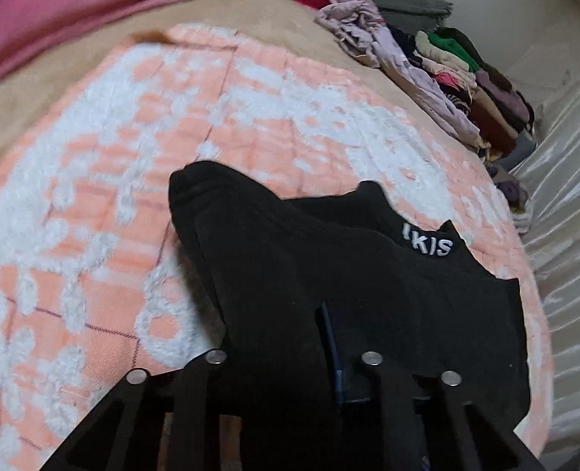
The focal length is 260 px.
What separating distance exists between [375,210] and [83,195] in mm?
206

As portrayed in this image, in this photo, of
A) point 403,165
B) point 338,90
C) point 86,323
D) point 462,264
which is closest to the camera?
point 86,323

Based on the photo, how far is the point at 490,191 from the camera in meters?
0.57

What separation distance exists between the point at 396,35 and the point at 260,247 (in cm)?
179.7

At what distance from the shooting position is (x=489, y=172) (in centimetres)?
125.4

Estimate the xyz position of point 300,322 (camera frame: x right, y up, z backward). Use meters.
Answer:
(0.004, -0.032, -0.093)

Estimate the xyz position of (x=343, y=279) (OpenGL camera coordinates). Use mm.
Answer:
(31, -25, -150)

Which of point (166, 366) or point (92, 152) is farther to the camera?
point (92, 152)

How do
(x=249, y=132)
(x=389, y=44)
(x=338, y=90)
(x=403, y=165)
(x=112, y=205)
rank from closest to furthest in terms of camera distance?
(x=112, y=205), (x=249, y=132), (x=403, y=165), (x=338, y=90), (x=389, y=44)

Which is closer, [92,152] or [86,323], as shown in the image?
[86,323]

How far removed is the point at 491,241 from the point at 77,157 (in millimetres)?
570

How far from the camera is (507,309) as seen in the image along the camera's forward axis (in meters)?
0.23

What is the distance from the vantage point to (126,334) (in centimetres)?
10.2

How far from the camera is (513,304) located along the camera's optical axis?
24.3 cm

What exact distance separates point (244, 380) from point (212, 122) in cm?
19.6

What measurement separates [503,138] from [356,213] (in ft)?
6.23

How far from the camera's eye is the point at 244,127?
212mm

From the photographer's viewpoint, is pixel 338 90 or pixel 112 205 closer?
pixel 112 205

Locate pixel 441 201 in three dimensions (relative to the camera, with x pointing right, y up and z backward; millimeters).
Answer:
(212, 50, -323)

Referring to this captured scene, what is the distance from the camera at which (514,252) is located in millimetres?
441

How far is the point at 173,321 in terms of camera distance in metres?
0.12

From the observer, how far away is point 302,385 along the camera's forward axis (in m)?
0.07

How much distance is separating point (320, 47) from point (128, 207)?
594 mm
